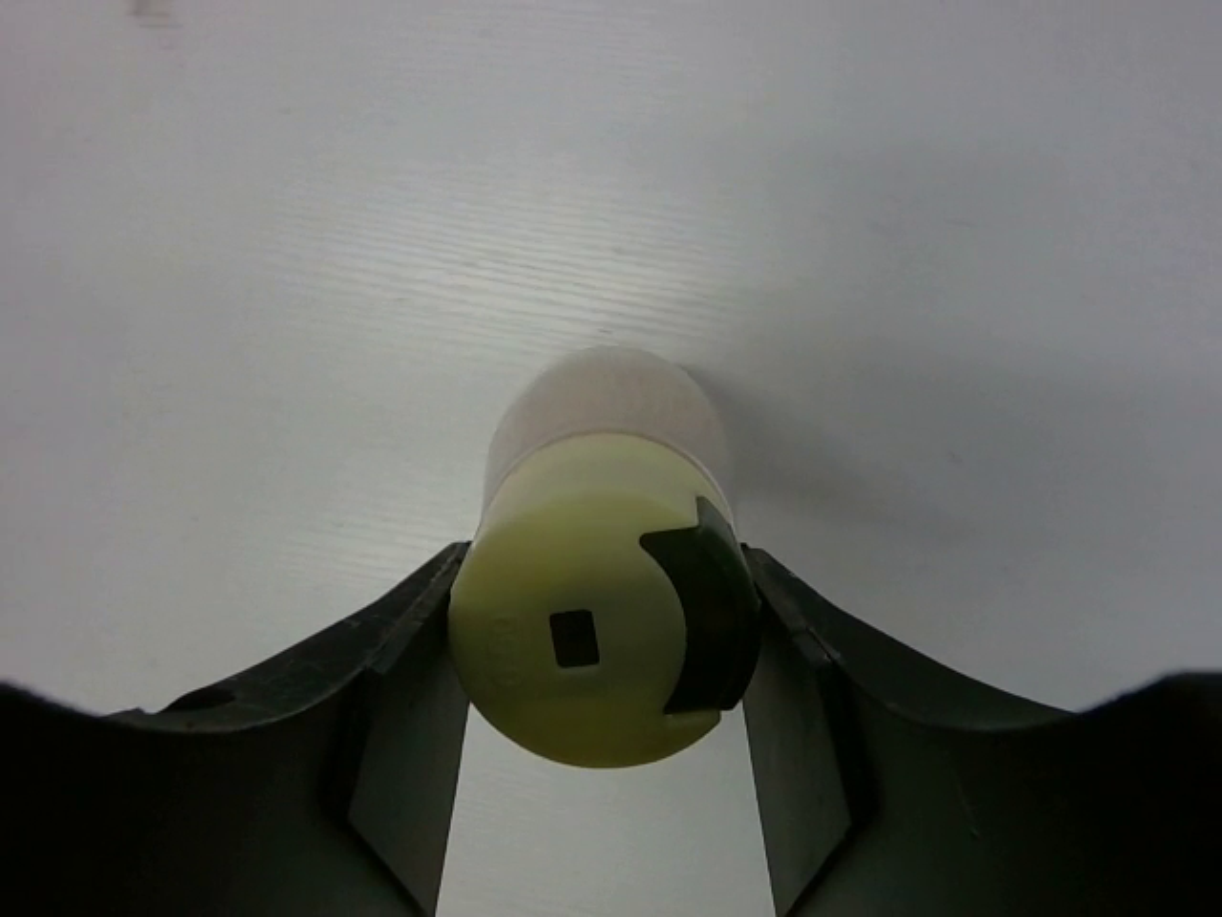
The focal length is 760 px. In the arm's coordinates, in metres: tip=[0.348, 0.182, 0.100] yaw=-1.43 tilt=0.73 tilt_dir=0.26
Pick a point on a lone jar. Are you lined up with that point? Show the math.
Lone jar: pixel (602, 430)
Going straight down, the gripper lands at: (604, 560)
Gap right in the picture ≈ 0.001 m
Gap up in the picture ≈ 0.026 m
Picture right, in the arm's axes = (cos(yaw), sin(yaw)) = (cos(-1.43), sin(-1.43)) = (0.140, -0.990)
Picture up, in the arm's axes = (-sin(yaw), cos(yaw)) = (0.990, 0.140)
Move = gap right * picture right + gap up * picture up = 0.001 * (0.140, -0.990) + 0.026 * (0.990, 0.140) = (0.026, 0.003) m
Goal = tip + move = (0.348, 0.182) + (0.026, 0.003) = (0.374, 0.185) m
Distance to move = sqrt(0.026^2 + 0.003^2) = 0.026 m
Lined up (within 0.02 m)? 0.026 >= 0.02, so no
